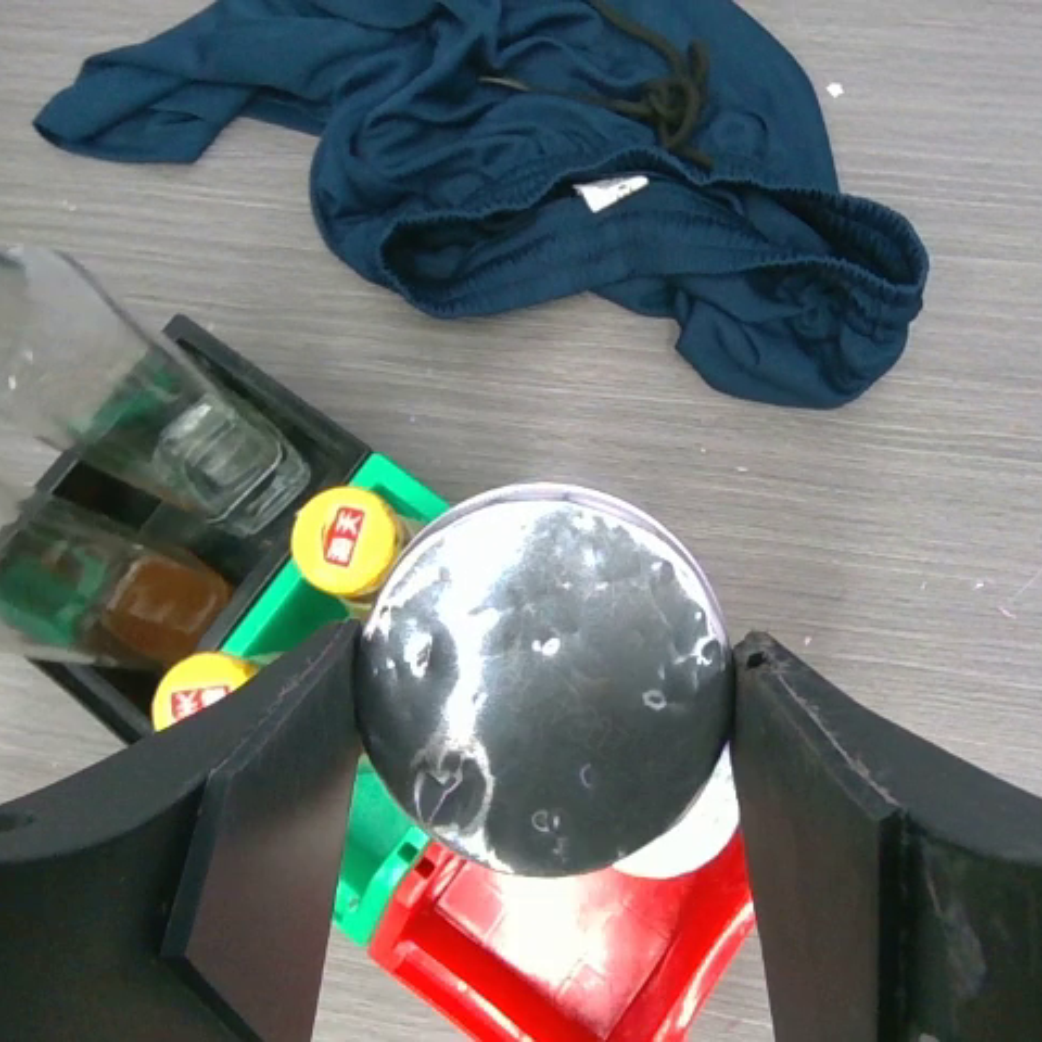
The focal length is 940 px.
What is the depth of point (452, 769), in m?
0.137
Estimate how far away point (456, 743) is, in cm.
13.6
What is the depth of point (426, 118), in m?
0.483
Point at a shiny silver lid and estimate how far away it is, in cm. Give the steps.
Location: (541, 671)
Opposite edges: (462, 851), (633, 509)
Size in pixels = √((633 - 462)² + (851 - 509)²) = 382 px
Real size ≈ 5.7 cm
Distance from the camera = focal length × real size / size in pixels = 940 × 5.7 / 382 = 14.0 cm
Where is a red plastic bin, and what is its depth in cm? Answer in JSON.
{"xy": [554, 960], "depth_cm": 43.2}
